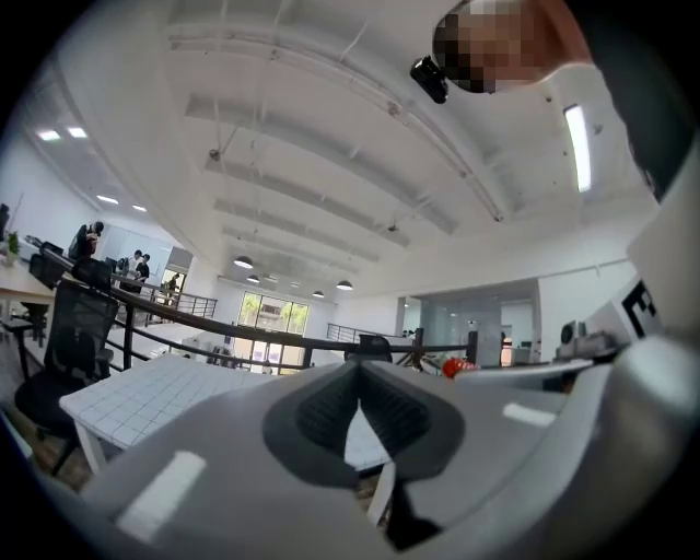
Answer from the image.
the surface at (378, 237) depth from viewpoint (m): 4.7
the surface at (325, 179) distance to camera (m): 2.9
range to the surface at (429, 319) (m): 5.4
